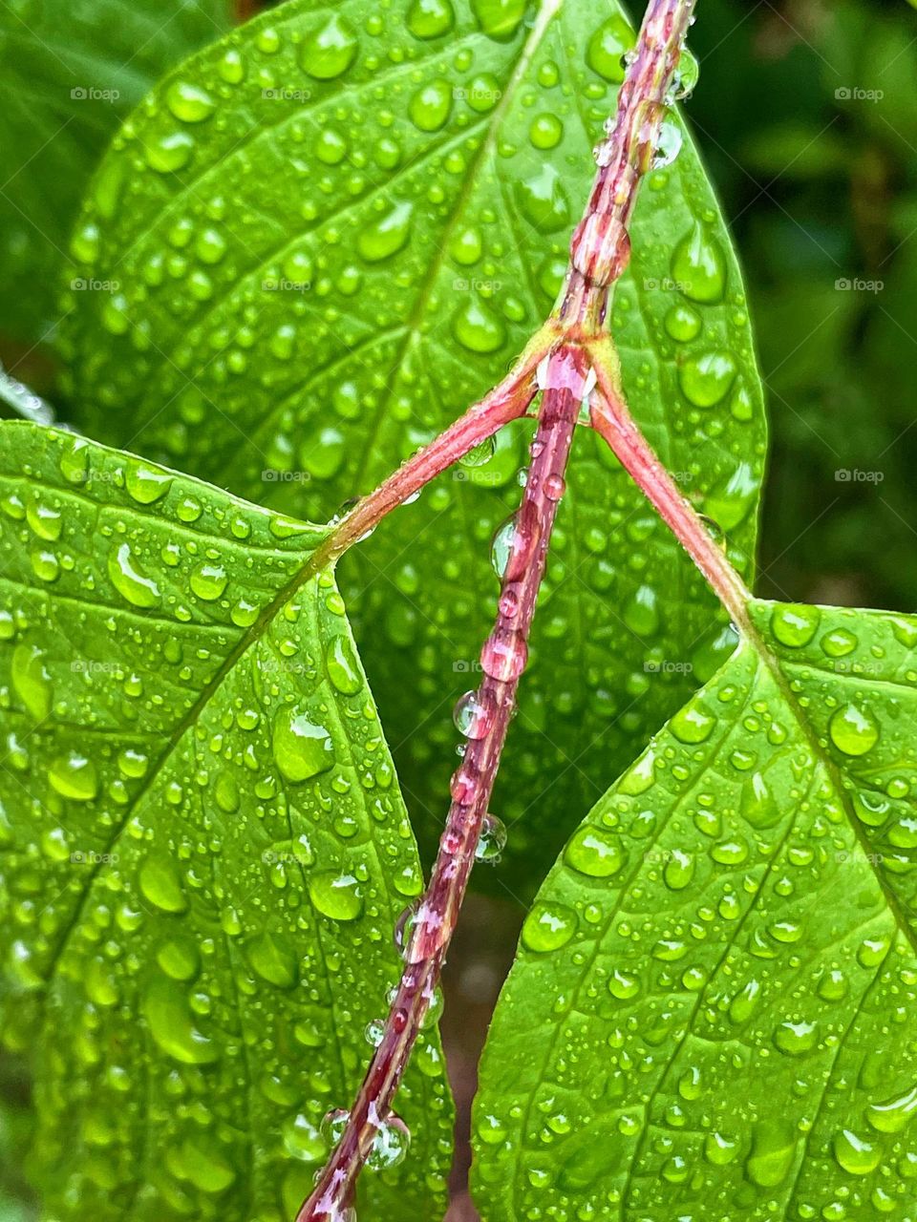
est. length of the plant branch at column 660, row 483:
0.6 in
the small water bead at column 699, row 266 distance to camera:
3.8 in
the plant branch at column 660, row 483 depth from viewpoint:
3.4 in
